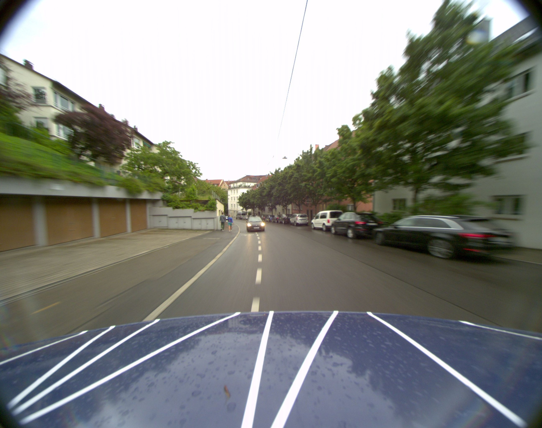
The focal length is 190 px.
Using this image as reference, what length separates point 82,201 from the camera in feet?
33.9

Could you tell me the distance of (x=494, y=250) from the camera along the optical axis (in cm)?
527

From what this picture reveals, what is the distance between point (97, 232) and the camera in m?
11.3

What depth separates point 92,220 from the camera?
431 inches

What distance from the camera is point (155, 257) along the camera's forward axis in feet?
24.0

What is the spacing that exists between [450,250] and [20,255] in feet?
49.5

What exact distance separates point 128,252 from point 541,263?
15.9m

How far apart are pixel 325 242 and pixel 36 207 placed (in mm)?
13272

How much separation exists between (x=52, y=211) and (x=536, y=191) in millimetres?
21740

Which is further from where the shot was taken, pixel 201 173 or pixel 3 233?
pixel 201 173

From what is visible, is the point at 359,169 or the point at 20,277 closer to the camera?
the point at 20,277

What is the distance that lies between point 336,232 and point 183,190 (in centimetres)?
1642

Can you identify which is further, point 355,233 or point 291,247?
point 355,233

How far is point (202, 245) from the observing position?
33.6ft

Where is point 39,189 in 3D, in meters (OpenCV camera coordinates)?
(-9.13, -1.06, 7.46)

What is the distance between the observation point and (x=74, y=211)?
9.82 m

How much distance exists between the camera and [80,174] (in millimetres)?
9165

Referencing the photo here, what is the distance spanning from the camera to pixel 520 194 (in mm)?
8878

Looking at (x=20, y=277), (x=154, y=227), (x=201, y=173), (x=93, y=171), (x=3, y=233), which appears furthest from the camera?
(x=201, y=173)

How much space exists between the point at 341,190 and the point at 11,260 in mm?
19626

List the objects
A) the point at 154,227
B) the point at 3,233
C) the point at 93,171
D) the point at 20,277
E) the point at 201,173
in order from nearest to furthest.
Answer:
the point at 20,277
the point at 3,233
the point at 93,171
the point at 154,227
the point at 201,173

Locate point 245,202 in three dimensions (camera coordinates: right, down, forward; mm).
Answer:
(-8653, -4496, 61167)

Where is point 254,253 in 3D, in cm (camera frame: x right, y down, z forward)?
(-74, 161, 816)
